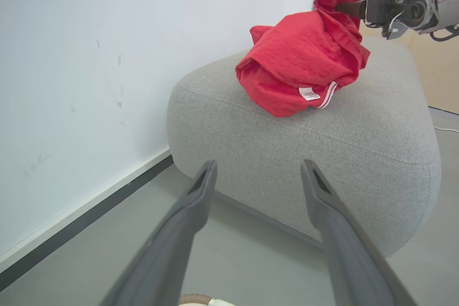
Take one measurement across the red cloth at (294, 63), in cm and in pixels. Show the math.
Real size ≈ 20.0 cm
Edge pixels: (245, 89), (358, 31)
Apparent size = √((358 − 245)² + (89 − 31)²) = 127 px
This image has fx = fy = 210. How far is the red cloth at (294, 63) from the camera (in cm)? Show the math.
Distance = focal length × real size / apparent size = 210 × 20.0 / 127 = 33.1 cm
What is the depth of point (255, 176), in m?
0.41
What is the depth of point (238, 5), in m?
0.69
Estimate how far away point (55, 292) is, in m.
0.39
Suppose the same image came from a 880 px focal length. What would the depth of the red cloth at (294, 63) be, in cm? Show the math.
Distance = focal length × real size / apparent size = 880 × 20.0 / 127 = 138.6 cm
